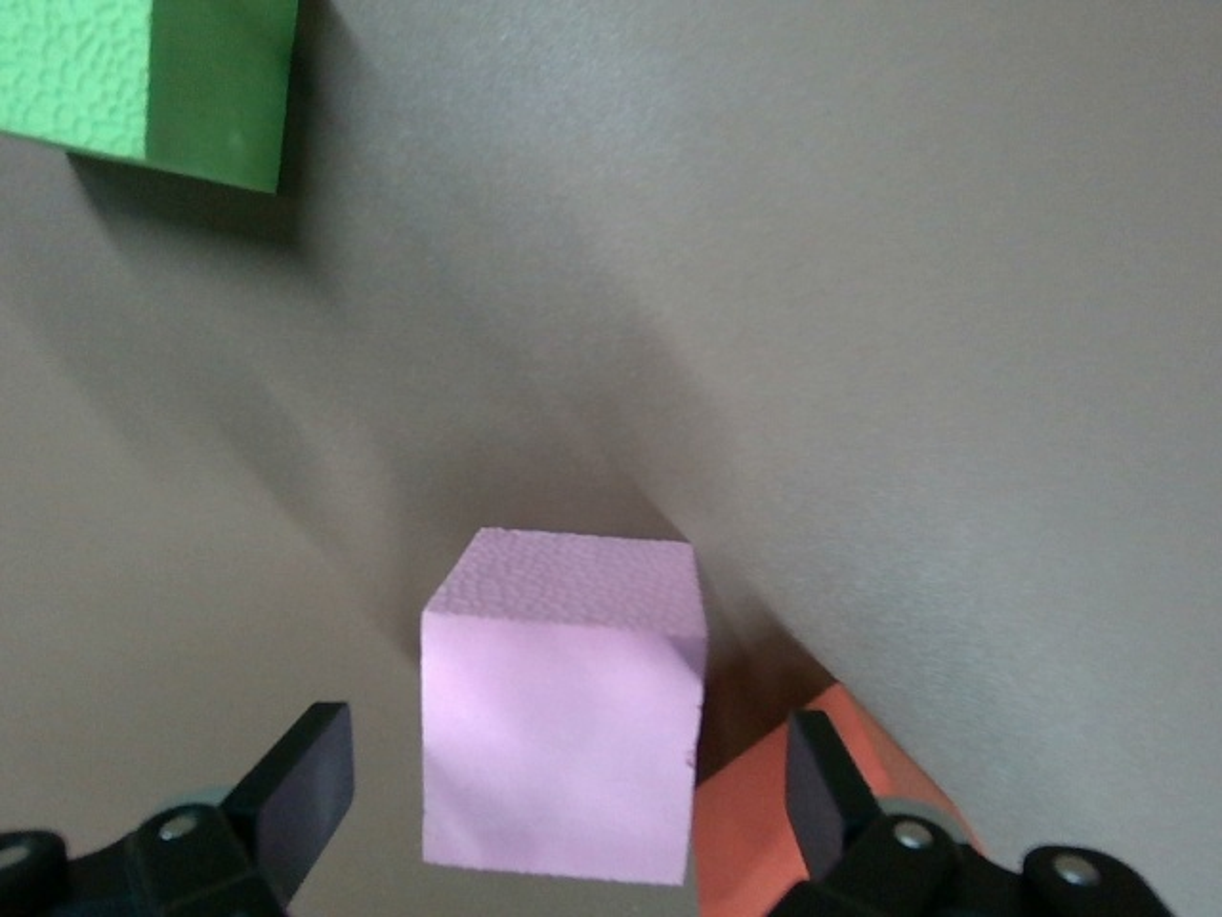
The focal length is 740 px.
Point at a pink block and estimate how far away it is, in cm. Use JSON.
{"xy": [562, 667], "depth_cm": 15.5}
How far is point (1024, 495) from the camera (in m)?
0.203
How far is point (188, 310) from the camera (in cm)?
20.2
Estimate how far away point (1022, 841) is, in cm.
22.7
